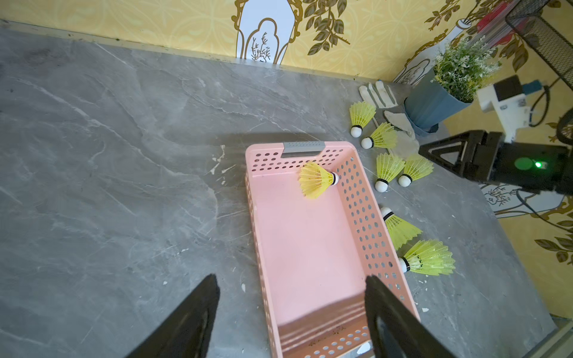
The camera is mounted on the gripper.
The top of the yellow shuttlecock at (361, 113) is 5.1 centimetres above the work surface.
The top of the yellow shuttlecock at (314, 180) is 5.1 centimetres above the work surface.
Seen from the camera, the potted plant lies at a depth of 49.8 centimetres.
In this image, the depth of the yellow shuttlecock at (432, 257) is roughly 37.6 centimetres.
